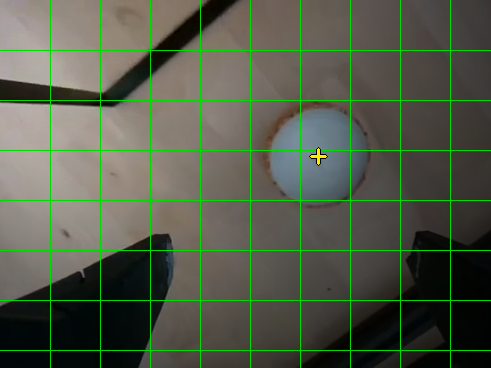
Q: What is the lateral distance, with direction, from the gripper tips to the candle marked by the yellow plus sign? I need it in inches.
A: 0.9 to the right
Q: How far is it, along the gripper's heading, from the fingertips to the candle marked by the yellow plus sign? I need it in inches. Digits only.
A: 3.3
